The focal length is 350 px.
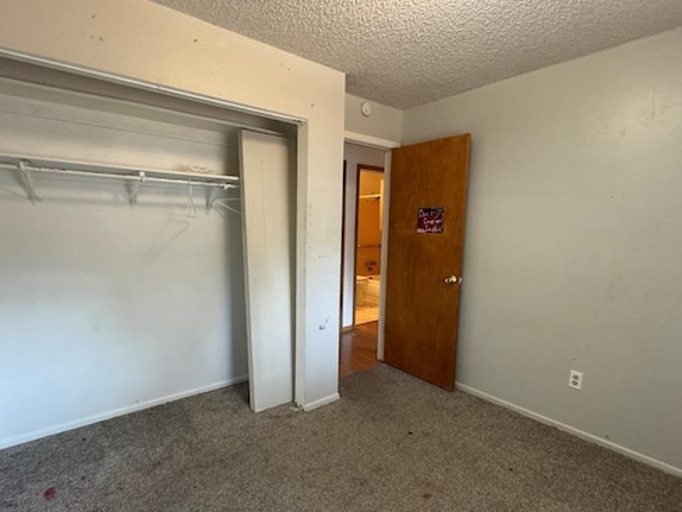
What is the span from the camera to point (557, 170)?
2412 mm

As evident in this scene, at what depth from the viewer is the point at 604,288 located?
222 centimetres

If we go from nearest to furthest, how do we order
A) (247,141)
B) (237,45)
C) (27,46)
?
(27,46) → (237,45) → (247,141)

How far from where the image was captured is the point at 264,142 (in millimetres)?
2527

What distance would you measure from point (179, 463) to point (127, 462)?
11.4 inches

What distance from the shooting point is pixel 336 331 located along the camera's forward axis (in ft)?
8.76

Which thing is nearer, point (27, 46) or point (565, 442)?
point (27, 46)

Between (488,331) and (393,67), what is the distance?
6.73ft

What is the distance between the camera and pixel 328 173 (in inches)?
98.0

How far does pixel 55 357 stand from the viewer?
2.11 m

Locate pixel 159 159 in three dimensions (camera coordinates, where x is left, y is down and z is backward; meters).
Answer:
(1.24, -0.65, -2.40)

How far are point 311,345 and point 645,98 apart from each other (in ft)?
8.15

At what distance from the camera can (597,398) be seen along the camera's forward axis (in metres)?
2.24

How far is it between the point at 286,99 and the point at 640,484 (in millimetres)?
2941

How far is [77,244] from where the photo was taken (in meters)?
2.15

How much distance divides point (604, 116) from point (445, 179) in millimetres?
1025

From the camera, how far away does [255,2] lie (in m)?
1.73

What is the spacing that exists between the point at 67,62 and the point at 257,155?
1139 millimetres

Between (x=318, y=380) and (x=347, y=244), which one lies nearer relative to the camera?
(x=318, y=380)

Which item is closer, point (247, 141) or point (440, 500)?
point (440, 500)

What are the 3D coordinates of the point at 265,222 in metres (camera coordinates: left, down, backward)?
(0.55, -0.23, -2.54)

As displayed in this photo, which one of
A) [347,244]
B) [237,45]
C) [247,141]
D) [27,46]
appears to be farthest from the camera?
[347,244]

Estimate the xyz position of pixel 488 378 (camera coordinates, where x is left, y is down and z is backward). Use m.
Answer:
(-1.16, 0.98, -2.80)
